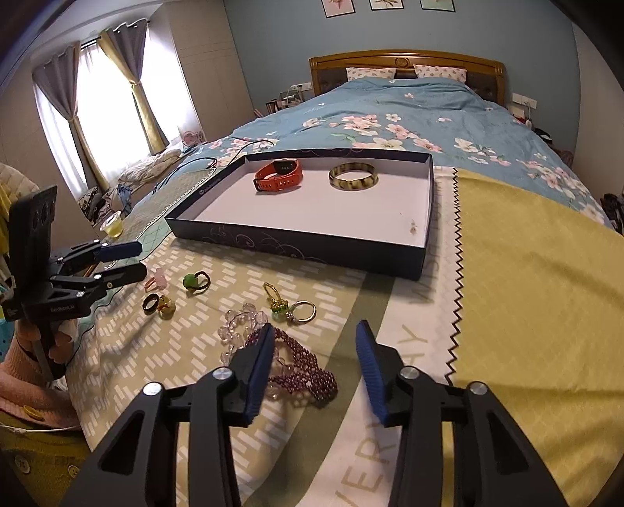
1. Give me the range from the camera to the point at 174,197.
The point at 174,197 sits about 40.3 centimeters away.
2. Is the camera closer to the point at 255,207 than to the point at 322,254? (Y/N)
N.
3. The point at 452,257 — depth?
It's 17.4 centimeters away.
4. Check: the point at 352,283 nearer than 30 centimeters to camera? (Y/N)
Y.
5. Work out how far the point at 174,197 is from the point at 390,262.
They're about 43.2 centimeters apart.
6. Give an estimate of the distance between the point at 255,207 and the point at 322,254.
Around 14.0 centimeters.
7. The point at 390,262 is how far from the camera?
Maybe 16.4 centimeters.
